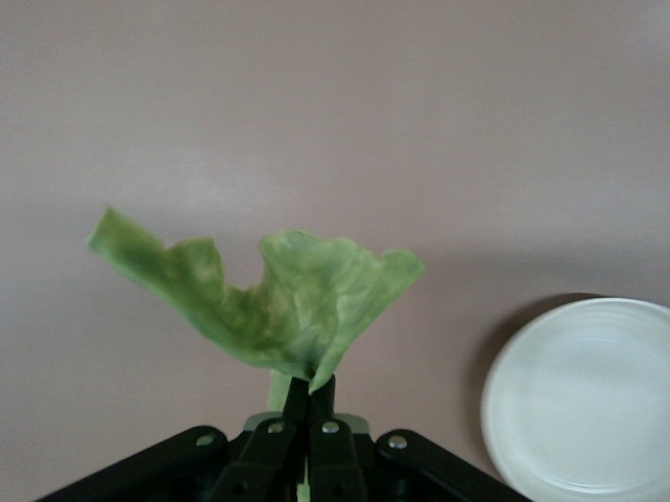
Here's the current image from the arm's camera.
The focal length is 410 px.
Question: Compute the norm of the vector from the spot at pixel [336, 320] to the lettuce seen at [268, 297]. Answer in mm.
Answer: roughly 29 millimeters

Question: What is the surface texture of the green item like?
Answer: It is wrinkled and wavy, with ruffled edges.

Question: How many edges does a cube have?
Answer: A cube has 12 edges.

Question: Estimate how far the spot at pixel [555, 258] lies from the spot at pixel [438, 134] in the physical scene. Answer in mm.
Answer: They're about 148 millimeters apart.

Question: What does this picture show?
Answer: It shows a black gripper pinching a green lettuce leaf, with a white plate off to the right.

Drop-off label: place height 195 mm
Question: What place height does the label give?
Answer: 195 mm

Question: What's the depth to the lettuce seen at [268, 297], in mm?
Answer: Roughly 160 millimeters.

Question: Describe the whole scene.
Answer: A black gripper holds a piece of leafy green lettuce above a plain, pinkish-grey surface. A round white plate sits at the right, partly cut off by the edge of the photo.

